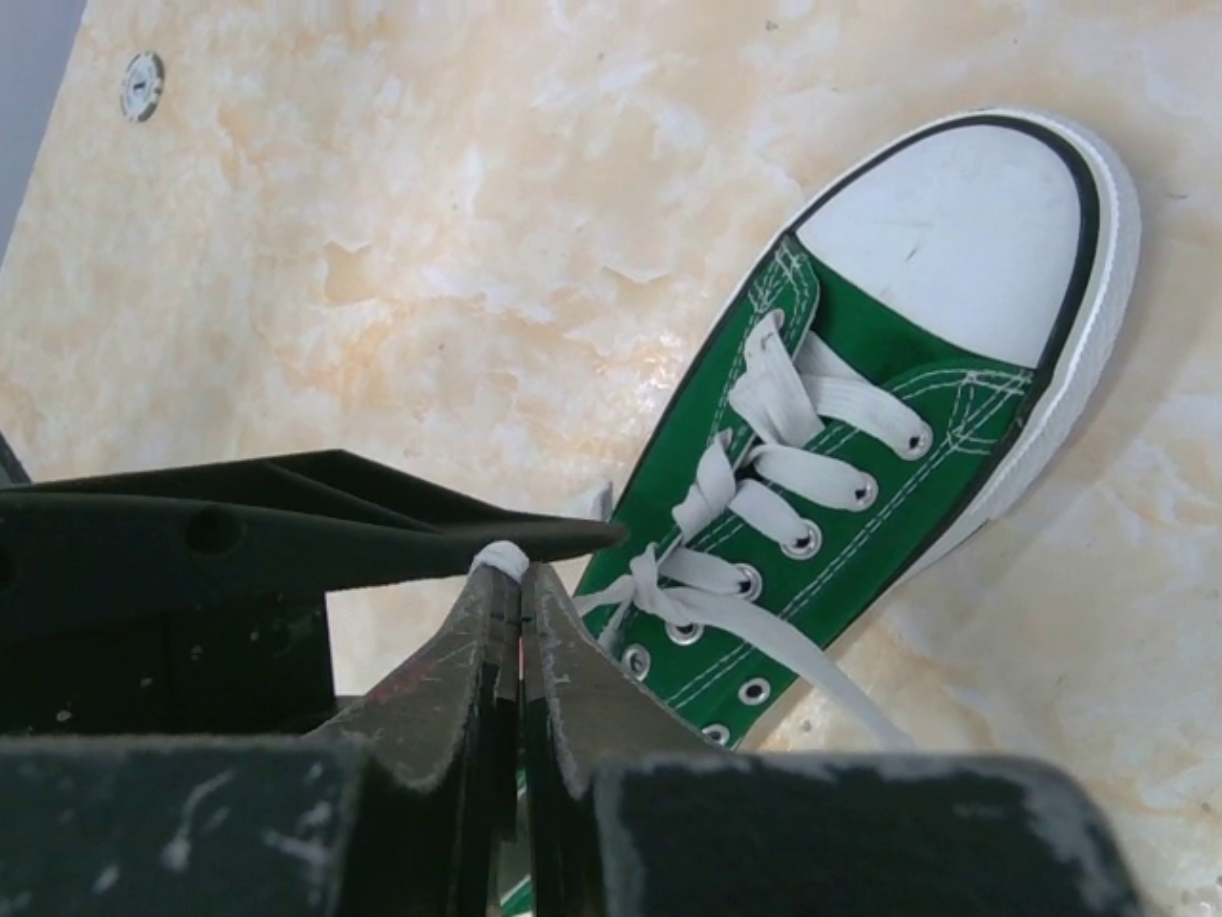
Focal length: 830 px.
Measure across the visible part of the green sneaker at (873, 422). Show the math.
Physical size ≈ 9.0 cm
Opposite edges: (709, 337), (1016, 497)
Size in the image = √((1016 - 709)² + (497 - 337)²) = 346 px
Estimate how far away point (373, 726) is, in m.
0.077
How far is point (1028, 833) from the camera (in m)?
0.032
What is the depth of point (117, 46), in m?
0.496
